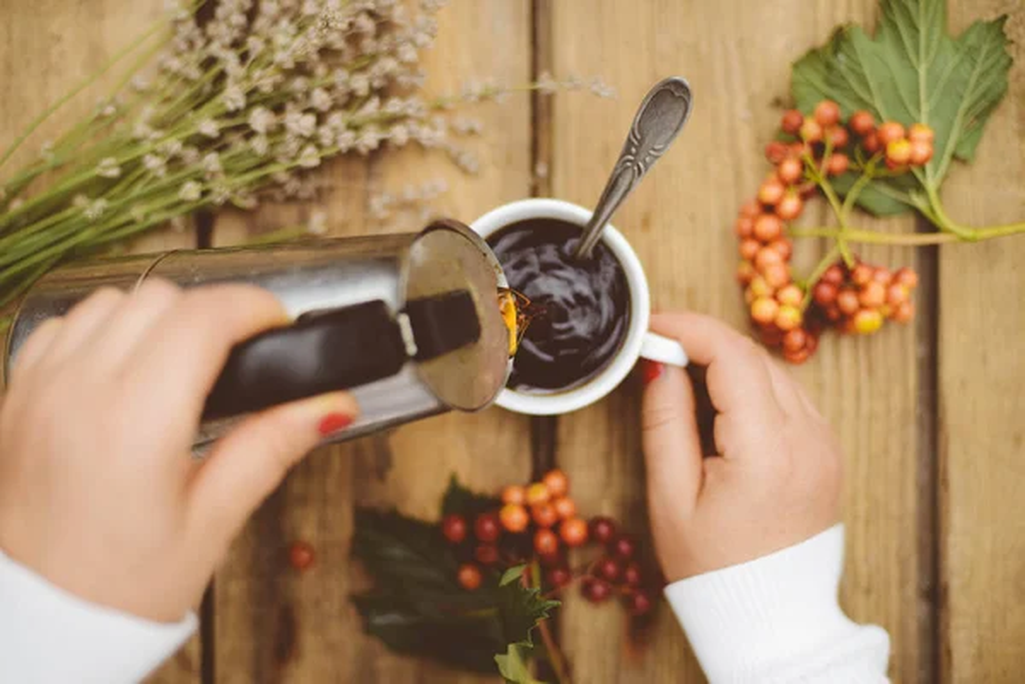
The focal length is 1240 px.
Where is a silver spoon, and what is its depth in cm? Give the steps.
Location: (639, 153)
Opposite edges: (578, 257), (682, 79)
Size in the image = sqrt((682 - 578)**2 + (257 - 79)**2) = 206 px
Real size ~ 8.1 cm
Depth = focal length * real size / size in the image = 1240 * 8.1 / 206 = 48.8 cm
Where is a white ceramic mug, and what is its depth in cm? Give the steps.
Location: (634, 329)
Opposite edges: (550, 200), (614, 389)
Size in the image = sqrt((614 - 550)**2 + (389 - 200)**2) = 200 px
Real size ~ 8.0 cm
Depth = focal length * real size / size in the image = 1240 * 8.0 / 200 = 49.6 cm
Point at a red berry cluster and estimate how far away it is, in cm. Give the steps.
Location: (786, 206)
Opposite edges: (796, 363), (837, 106)
Size in the image = sqrt((837 - 796)**2 + (363 - 106)**2) = 260 px
Real size ~ 11.4 cm
Depth = focal length * real size / size in the image = 1240 * 11.4 / 260 = 54.4 cm
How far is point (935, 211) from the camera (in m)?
0.546
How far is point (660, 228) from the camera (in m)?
0.557
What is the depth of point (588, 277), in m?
0.518
